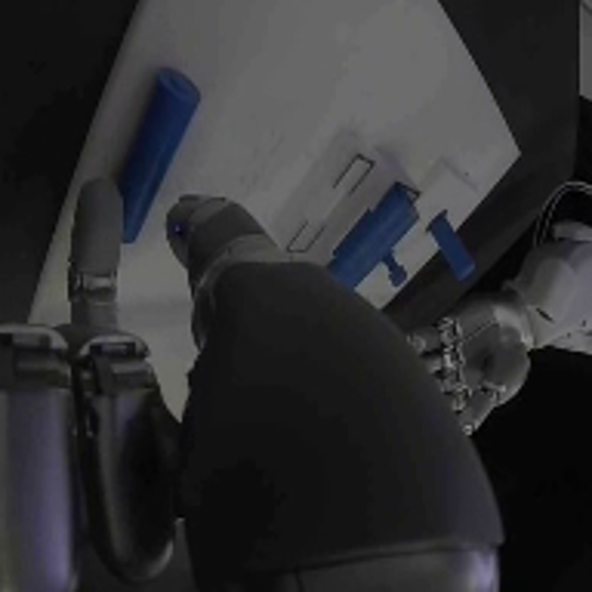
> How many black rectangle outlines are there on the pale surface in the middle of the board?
Two
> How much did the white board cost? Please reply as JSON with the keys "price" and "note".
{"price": null, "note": "The photo can't show what the board cost."}
> Estimate the real-world distance between the spot at x=158, y=146 and the spot at pixel x=254, y=63. Answer in centimeters. Write numbers in words.
four centimetres
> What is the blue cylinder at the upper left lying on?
The white board
> Of the spot at pixel x=242, y=13 and the spot at pixel x=362, y=152, which sits deeper in the scene?
the spot at pixel x=362, y=152
> closest to cam between the spot at pixel x=1, y=220 and the spot at pixel x=356, y=189?
the spot at pixel x=1, y=220
